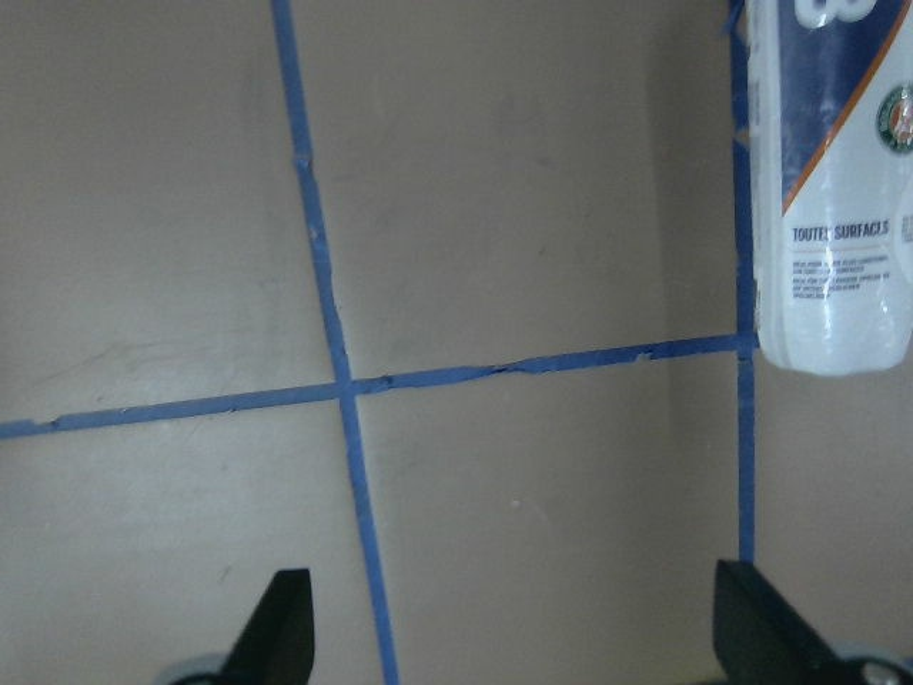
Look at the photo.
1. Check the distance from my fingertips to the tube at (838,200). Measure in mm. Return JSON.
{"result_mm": 251}
